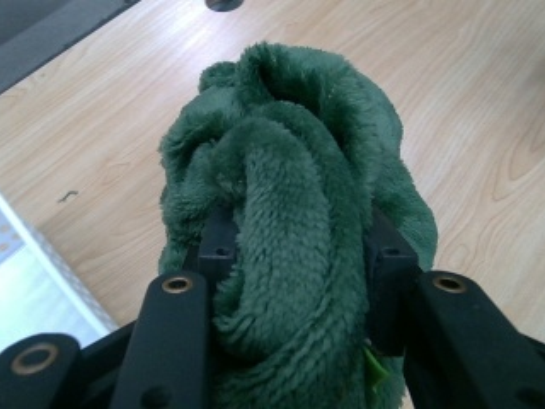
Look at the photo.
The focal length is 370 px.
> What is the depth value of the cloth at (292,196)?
7.2 centimetres
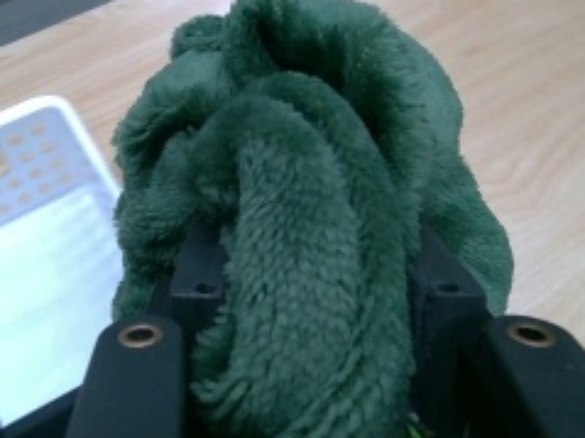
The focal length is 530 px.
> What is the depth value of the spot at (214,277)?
7.9 centimetres
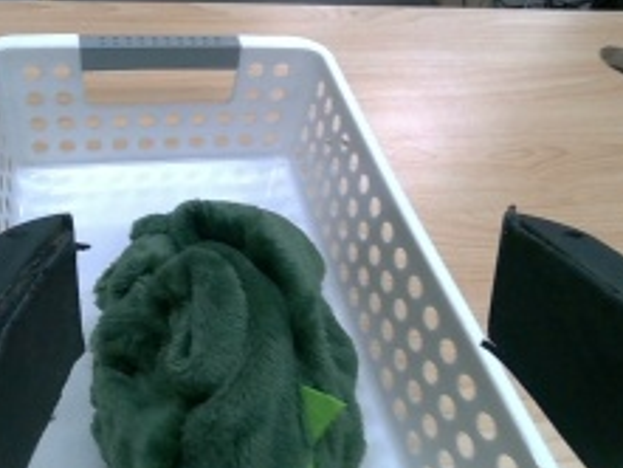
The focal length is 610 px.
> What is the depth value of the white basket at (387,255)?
25.9 centimetres
